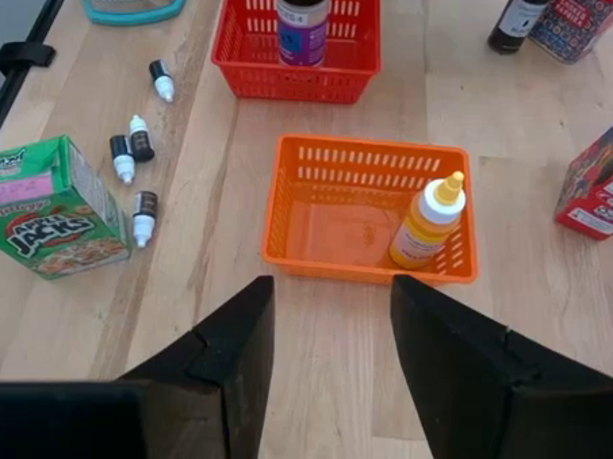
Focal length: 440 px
To move the green cereal box at pixel (37, 215) toward the middle of the image, do I slide it right or left?
(A) right (B) left
Answer:
(A)
Should the gripper head left in the camera's view if it wants to get sideways closer to the yellow squeeze bottle at pixel (429, 222)?
(A) no (B) yes
Answer:
(A)
